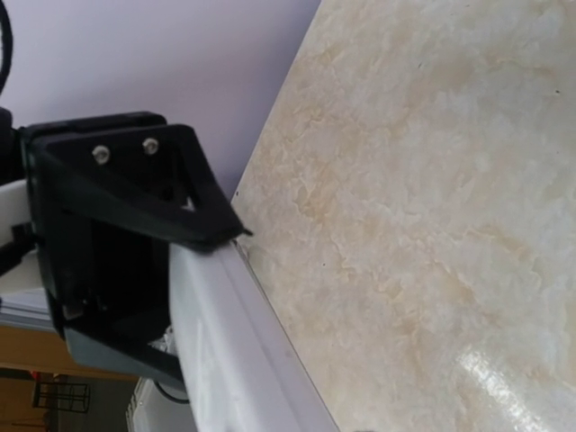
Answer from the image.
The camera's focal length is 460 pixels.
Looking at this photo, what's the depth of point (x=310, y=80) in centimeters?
60.9

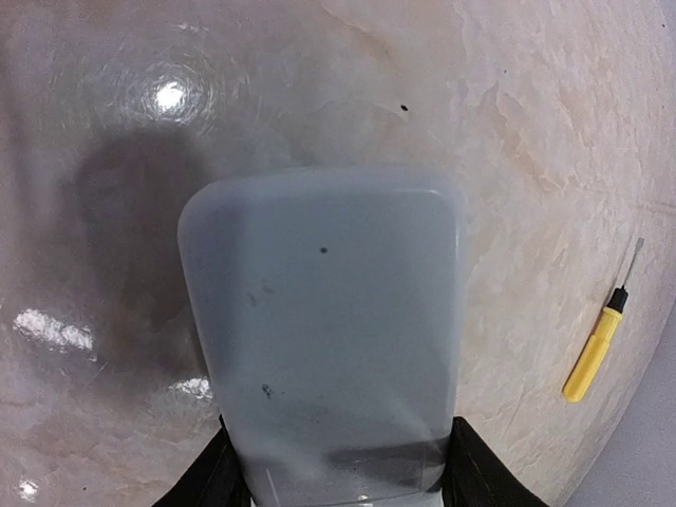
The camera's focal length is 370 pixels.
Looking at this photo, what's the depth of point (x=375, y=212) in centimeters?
6.3

